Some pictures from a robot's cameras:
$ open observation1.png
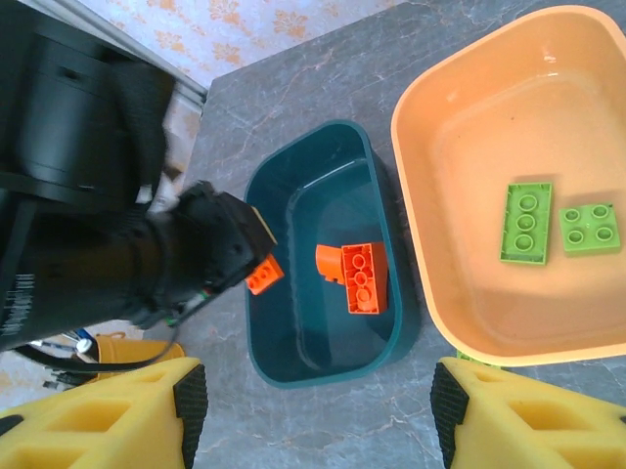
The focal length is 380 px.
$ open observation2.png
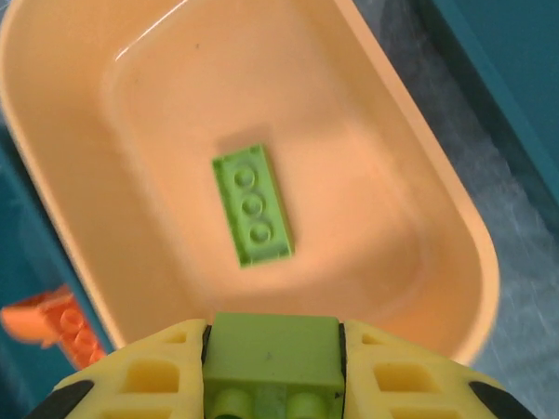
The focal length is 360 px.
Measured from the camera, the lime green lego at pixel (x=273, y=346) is 8.0 cm away.
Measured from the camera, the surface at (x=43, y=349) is 26.1 cm away.
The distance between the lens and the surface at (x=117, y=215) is 20.4 cm.
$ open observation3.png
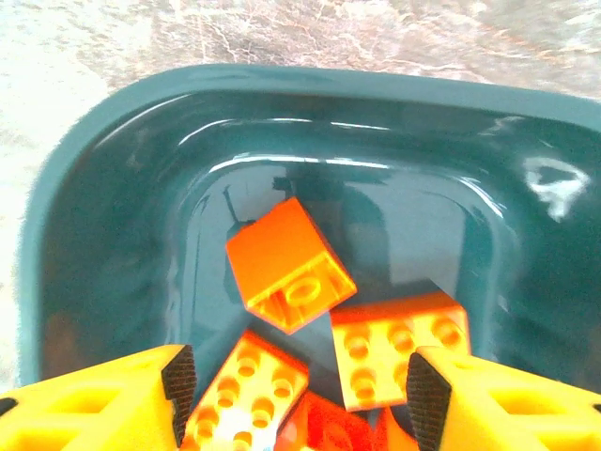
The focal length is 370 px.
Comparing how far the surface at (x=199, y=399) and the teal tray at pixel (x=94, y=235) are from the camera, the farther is the surface at (x=199, y=399).
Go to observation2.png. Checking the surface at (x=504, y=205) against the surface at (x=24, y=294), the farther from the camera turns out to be the surface at (x=24, y=294).
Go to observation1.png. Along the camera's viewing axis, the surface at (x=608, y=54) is 26.3 cm out.
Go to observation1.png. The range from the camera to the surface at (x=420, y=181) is 33.4 cm.
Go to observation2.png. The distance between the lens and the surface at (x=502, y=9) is 17.6 cm.
